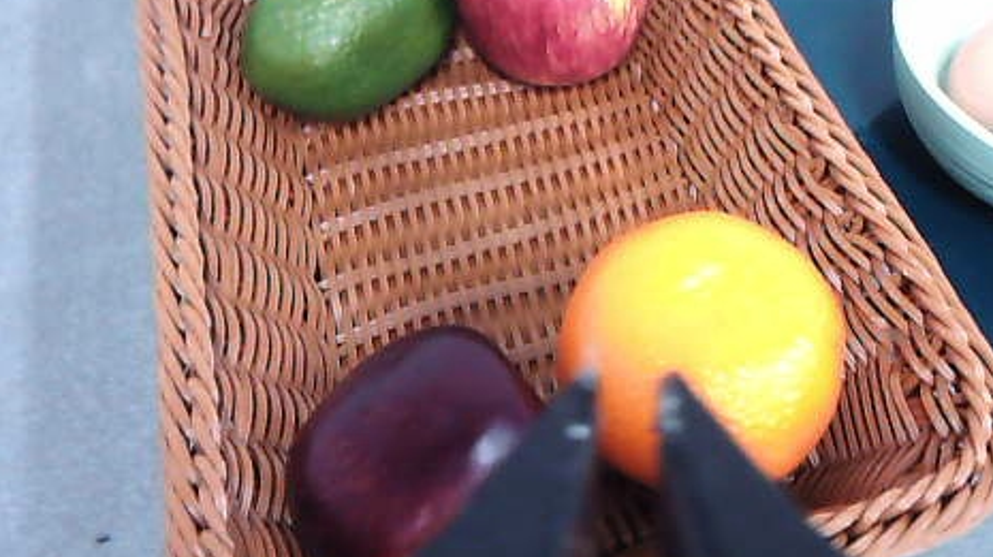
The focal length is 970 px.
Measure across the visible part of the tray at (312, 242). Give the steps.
Real span ≈ 19.8 cm
Edge pixels: (156, 289), (870, 162)
Span in pixels = √((870 - 156)² + (289 - 162)²) = 725 px
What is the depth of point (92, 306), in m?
0.319
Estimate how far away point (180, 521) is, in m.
0.216
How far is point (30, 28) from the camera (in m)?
0.397
